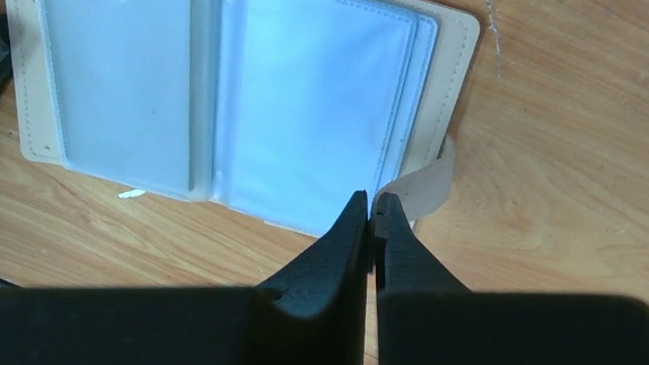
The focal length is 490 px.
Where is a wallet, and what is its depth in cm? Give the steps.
Position in the image: (237, 80)
Edges: (7, 15), (444, 134)
Span in the image = sqrt((444 - 7)^2 + (134 - 15)^2) = 453 px
Real span: about 16.6 cm
Depth = focal length * real span / span in the image = 490 * 16.6 / 453 = 18.0 cm
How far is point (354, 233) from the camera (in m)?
0.105
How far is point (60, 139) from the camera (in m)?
0.195
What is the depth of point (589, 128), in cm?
15.8
